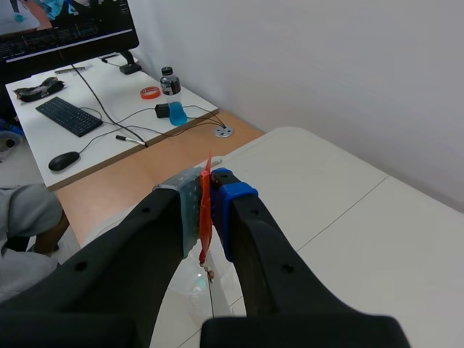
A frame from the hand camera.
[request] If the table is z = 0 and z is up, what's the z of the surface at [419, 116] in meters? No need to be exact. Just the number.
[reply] 0.07
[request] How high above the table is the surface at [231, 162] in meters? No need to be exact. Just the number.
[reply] 0.00
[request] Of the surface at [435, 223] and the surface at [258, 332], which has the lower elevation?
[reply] surface at [435, 223]
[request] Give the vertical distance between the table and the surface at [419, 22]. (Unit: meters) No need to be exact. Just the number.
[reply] 0.24
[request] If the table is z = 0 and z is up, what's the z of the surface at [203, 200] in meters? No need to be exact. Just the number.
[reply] 0.32
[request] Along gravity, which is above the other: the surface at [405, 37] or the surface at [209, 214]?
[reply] surface at [209, 214]
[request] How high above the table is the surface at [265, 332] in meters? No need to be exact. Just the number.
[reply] 0.36
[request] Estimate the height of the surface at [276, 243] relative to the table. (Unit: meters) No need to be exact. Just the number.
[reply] 0.34
